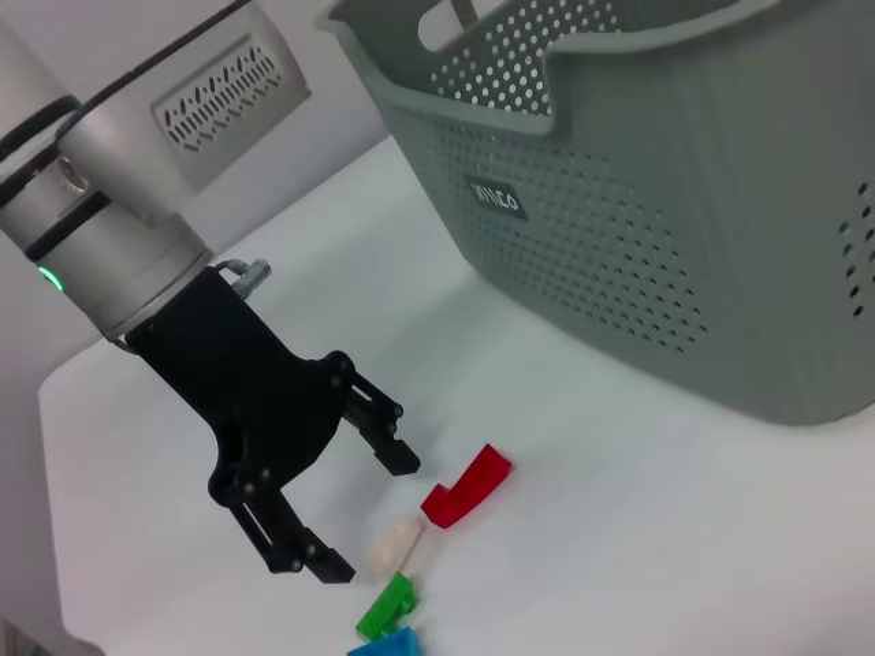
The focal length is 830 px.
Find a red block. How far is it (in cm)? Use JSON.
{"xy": [468, 484], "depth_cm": 42.2}
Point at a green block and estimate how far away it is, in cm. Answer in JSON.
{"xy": [387, 606], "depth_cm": 38.1}
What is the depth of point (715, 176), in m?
0.287
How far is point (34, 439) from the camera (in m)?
0.850
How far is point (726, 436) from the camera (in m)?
0.384
